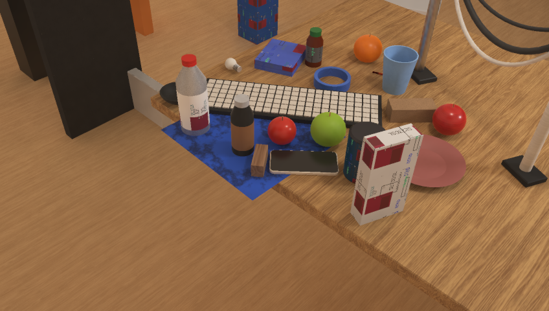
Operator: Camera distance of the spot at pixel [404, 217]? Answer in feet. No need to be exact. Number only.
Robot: 3
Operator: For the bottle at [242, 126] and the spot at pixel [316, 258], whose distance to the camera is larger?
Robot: spot at pixel [316, 258]
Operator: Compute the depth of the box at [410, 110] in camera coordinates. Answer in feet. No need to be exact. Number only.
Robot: 4
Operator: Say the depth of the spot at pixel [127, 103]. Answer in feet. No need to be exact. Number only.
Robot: 9
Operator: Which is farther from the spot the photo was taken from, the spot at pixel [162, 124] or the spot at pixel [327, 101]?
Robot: spot at pixel [162, 124]
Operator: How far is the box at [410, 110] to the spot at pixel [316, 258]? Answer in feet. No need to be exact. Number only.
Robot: 3
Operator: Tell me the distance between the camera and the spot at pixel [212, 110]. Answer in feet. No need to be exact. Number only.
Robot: 4
